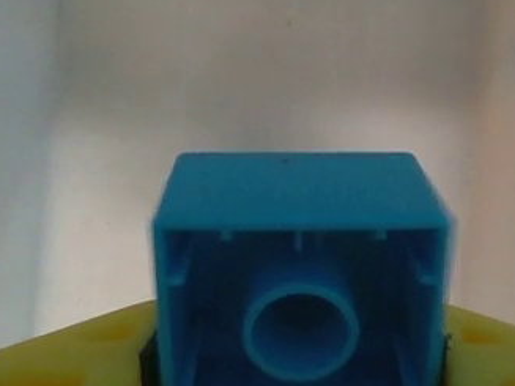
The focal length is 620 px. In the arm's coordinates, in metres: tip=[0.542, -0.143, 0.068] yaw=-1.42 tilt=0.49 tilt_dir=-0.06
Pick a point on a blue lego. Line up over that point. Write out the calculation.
Blue lego: pixel (303, 274)
Going straight down, the gripper lands at: (294, 333)
Gap right in the picture ≈ -0.001 m
Gap up in the picture ≈ 0.015 m
Picture right, in the arm's axes = (cos(yaw), sin(yaw)) = (cos(-1.42), sin(-1.42)) = (0.150, -0.989)
Picture up, in the arm's axes = (-sin(yaw), cos(yaw)) = (0.989, 0.150)
Move = gap right · picture right + gap up · picture up = -0.001 · (0.150, -0.989) + 0.015 · (0.989, 0.150) = (0.015, 0.003) m
Target = tip + move = (0.542, -0.143) + (0.015, 0.003) = (0.557, -0.140) m
Length of the move = √(0.015² + 0.003²) = 0.015 m
Lined up to begin with (within 0.02 m)? 0.015 < 0.02, so yes
